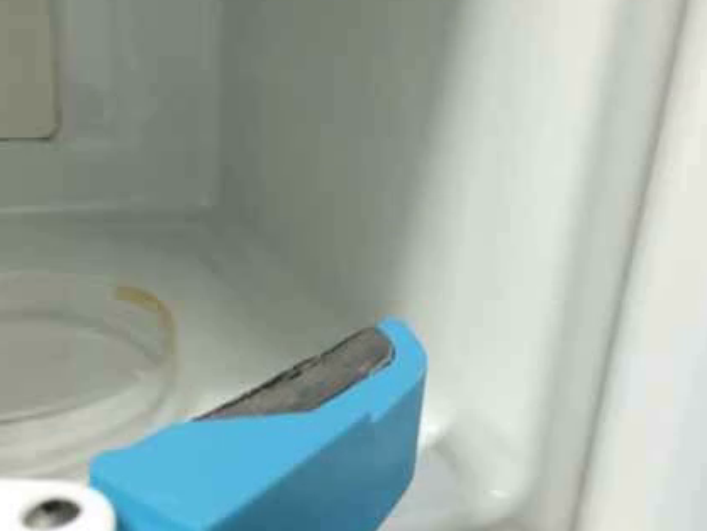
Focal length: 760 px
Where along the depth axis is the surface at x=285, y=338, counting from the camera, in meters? 0.272
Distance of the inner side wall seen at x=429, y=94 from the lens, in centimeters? 22.0
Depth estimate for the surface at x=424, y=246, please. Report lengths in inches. 9.0
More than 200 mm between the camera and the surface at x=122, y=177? Yes.
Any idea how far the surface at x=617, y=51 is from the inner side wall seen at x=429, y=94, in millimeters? 68
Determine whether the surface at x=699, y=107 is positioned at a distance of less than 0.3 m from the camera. Yes.
